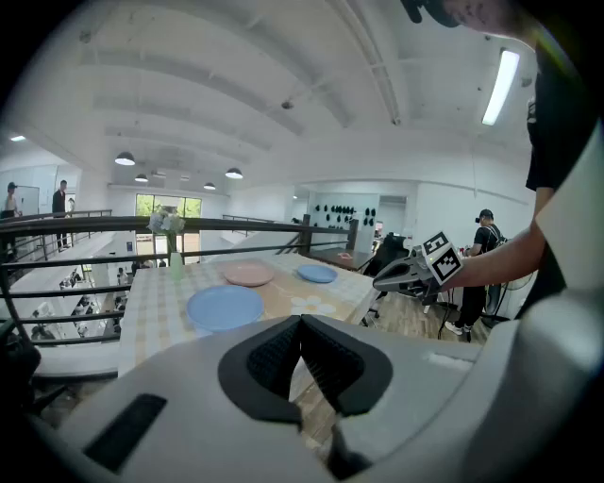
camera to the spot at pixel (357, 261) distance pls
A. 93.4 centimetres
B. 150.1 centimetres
B
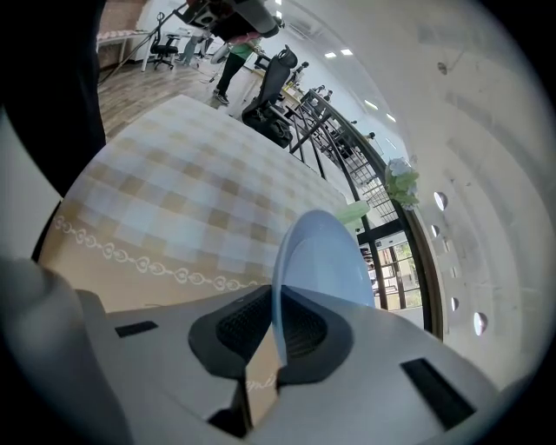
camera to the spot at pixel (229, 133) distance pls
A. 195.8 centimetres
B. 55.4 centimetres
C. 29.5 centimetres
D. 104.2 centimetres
C
